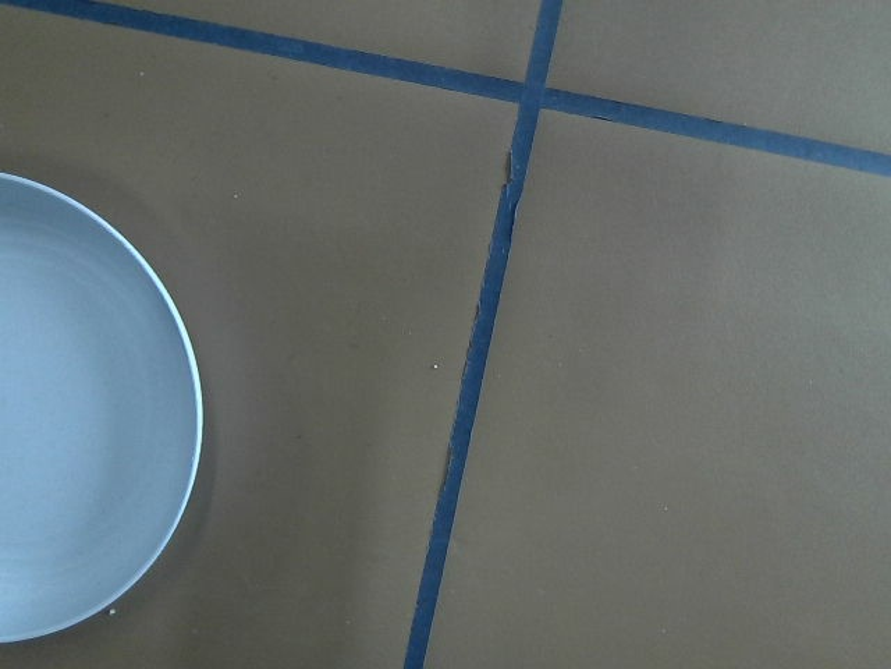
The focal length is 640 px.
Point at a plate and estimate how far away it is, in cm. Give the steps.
Pixel: (100, 389)
Edge pixels: (100, 219), (100, 609)
Span in pixels = 609 - 219 = 390 px
Actual span ≈ 19.3 cm
Depth = focal length · actual span / span in pixels = 640 · 19.3 / 390 = 31.7 cm
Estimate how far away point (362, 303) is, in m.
0.326
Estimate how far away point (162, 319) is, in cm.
31.7
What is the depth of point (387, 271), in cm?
32.4
